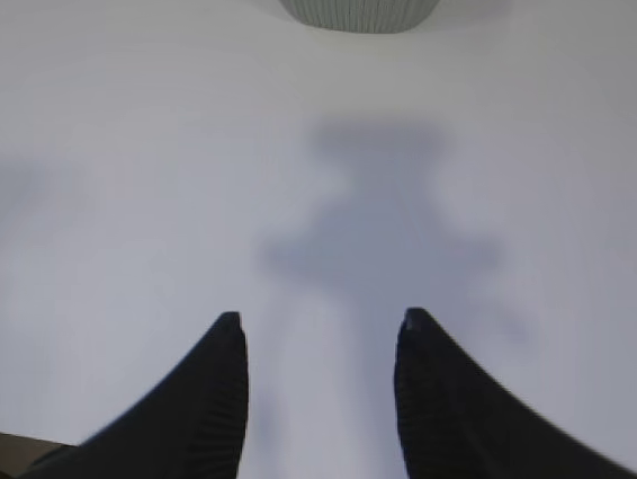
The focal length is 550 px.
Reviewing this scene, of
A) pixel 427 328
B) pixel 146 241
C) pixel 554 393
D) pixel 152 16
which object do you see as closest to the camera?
pixel 427 328

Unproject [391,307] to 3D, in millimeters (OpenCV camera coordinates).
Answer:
(54, 50, 413)

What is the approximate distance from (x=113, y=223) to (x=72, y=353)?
10.0cm

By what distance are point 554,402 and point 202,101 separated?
0.354m

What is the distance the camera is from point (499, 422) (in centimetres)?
7.7

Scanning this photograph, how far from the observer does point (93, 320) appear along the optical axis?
1.380 feet

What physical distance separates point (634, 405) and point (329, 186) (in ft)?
0.874

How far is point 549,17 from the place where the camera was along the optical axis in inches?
18.13

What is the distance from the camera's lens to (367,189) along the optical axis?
1.432 ft

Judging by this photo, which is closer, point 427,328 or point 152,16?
point 427,328

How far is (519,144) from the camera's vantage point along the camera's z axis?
0.438 metres

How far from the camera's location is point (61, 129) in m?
0.460

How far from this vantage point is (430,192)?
17.06 inches

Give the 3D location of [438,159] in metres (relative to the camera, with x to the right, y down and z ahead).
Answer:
(0.096, -0.064, 0.439)

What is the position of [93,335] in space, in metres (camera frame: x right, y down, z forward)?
(-0.166, 0.070, 0.418)

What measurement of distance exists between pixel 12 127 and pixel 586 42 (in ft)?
1.585

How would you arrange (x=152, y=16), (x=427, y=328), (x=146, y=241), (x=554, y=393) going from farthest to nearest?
1. (x=152, y=16)
2. (x=146, y=241)
3. (x=554, y=393)
4. (x=427, y=328)

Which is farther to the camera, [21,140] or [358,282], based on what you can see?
[21,140]

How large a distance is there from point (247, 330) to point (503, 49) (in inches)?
12.26

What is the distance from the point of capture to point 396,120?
44.8 cm

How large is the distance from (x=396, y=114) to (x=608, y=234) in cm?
18.6

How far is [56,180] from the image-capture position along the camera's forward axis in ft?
1.473
